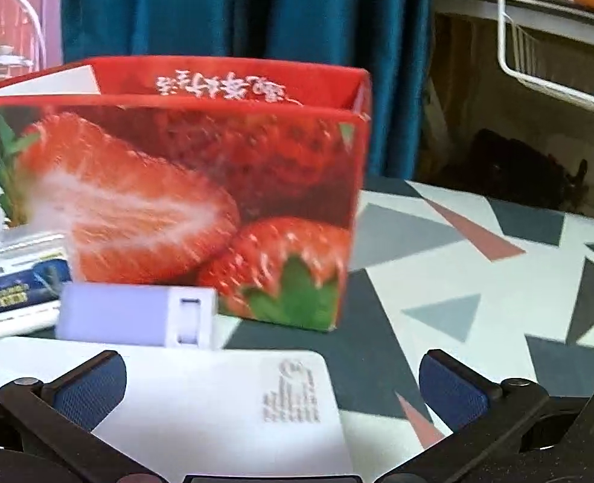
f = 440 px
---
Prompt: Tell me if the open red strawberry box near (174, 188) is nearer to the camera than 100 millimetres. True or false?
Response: False

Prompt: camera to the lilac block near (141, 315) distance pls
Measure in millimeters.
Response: The distance between the lens and the lilac block near (141, 315) is 233 millimetres.

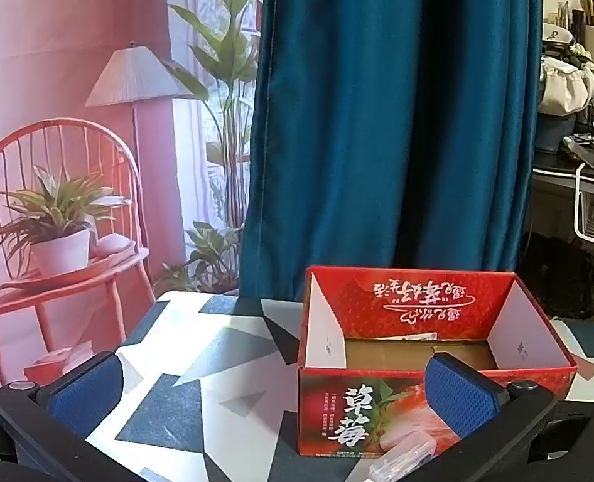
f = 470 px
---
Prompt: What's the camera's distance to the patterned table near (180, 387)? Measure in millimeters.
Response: In camera coordinates, the patterned table near (180, 387) has a depth of 590 millimetres.

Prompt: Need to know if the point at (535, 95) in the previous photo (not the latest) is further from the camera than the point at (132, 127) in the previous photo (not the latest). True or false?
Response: True

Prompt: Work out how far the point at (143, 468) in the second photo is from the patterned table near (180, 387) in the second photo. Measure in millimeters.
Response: The Euclidean distance from the point at (143, 468) in the second photo to the patterned table near (180, 387) in the second photo measures 147 millimetres.

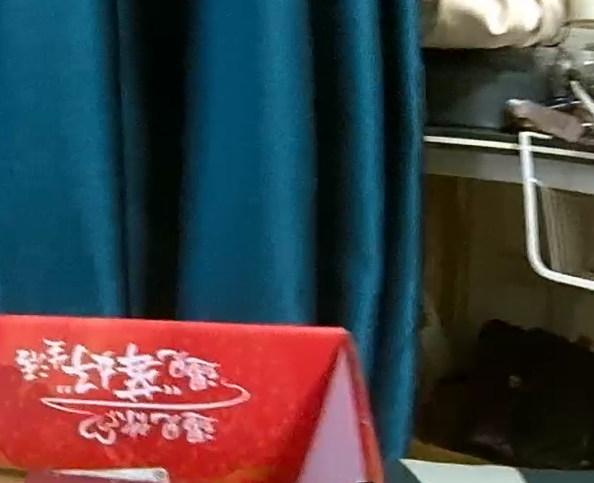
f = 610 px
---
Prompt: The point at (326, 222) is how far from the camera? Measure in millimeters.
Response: Measured from the camera, the point at (326, 222) is 508 millimetres away.

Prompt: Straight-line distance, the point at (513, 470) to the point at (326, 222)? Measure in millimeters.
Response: The segment joining the point at (513, 470) and the point at (326, 222) has a length of 252 millimetres.

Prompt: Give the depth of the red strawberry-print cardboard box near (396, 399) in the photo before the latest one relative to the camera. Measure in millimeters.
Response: Judging by eye, the red strawberry-print cardboard box near (396, 399) in the photo before the latest one is 440 millimetres from the camera.

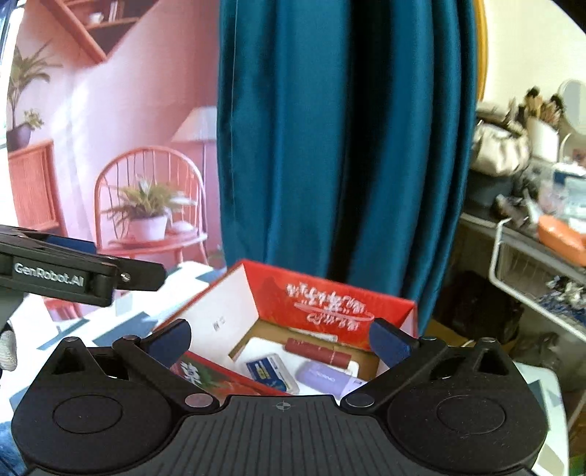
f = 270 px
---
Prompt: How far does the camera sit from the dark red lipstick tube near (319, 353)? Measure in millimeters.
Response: The camera is separated from the dark red lipstick tube near (319, 353) by 387 millimetres.

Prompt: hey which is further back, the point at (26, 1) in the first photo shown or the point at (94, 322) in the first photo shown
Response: Of the point at (26, 1) in the first photo shown and the point at (94, 322) in the first photo shown, the one with the larger depth is the point at (26, 1) in the first photo shown.

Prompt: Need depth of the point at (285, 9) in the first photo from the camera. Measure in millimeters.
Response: Measured from the camera, the point at (285, 9) in the first photo is 491 millimetres away.

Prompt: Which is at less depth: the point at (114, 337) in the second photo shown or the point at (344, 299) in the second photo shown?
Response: Between the point at (114, 337) in the second photo shown and the point at (344, 299) in the second photo shown, the one that comes first in depth is the point at (344, 299) in the second photo shown.

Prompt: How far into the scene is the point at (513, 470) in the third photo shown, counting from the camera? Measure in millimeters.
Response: In camera coordinates, the point at (513, 470) in the third photo shown has a depth of 457 millimetres.

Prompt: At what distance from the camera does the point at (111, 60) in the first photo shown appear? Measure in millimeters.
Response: Along the camera's viewing axis, the point at (111, 60) in the first photo shown is 433 millimetres out.

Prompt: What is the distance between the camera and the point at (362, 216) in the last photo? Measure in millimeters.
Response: Looking through the camera, the point at (362, 216) in the last photo is about 490 millimetres away.

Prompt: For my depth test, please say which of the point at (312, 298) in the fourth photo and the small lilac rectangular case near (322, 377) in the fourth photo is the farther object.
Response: Of the point at (312, 298) in the fourth photo and the small lilac rectangular case near (322, 377) in the fourth photo, the more remote from the camera is the point at (312, 298) in the fourth photo.

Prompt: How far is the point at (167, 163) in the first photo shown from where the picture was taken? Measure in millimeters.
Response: From where the picture was taken, the point at (167, 163) in the first photo shown is about 232 millimetres away.

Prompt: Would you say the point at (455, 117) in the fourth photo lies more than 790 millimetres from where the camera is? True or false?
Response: False

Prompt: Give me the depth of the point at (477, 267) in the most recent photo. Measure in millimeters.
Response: The point at (477, 267) in the most recent photo has a depth from the camera of 834 millimetres.

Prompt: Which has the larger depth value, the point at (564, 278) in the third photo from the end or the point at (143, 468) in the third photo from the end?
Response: Of the pair the point at (564, 278) in the third photo from the end and the point at (143, 468) in the third photo from the end, the one farther out is the point at (564, 278) in the third photo from the end.

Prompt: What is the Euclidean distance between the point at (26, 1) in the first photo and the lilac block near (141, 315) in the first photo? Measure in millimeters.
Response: The point at (26, 1) in the first photo and the lilac block near (141, 315) in the first photo are 953 millimetres apart.

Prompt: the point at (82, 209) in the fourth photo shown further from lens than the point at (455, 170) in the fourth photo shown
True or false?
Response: True

